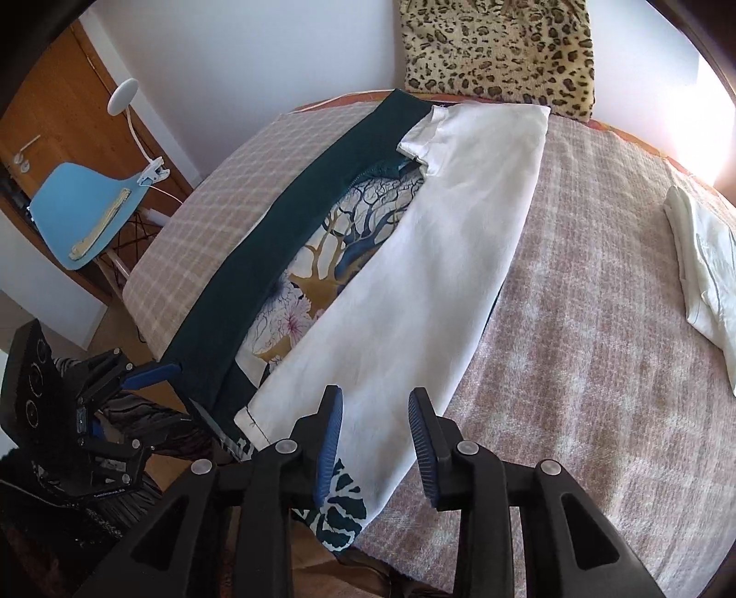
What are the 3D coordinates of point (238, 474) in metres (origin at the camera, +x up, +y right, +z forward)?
(-0.046, -0.040, 0.069)

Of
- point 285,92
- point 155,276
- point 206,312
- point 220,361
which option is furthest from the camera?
point 285,92

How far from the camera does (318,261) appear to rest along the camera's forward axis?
0.24m

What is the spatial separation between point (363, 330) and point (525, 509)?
146 mm

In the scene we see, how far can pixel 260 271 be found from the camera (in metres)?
0.25

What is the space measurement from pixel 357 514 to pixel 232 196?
43.8 centimetres

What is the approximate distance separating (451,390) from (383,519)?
0.277 ft

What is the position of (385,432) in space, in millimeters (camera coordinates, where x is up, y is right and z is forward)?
(-65, 8, 154)

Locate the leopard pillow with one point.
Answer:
[497, 42]

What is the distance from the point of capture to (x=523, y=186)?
0.22 metres

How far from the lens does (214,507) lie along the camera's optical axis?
55 mm

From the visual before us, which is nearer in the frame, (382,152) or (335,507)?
(335,507)

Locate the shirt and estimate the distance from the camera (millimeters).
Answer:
[413,285], 195 millimeters

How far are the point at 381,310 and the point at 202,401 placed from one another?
165 mm

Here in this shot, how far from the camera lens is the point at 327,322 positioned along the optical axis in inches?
7.85

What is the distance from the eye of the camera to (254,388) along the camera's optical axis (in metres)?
0.19

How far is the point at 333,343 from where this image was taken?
0.19 metres

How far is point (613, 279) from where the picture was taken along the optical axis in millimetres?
156

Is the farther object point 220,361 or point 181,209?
point 181,209
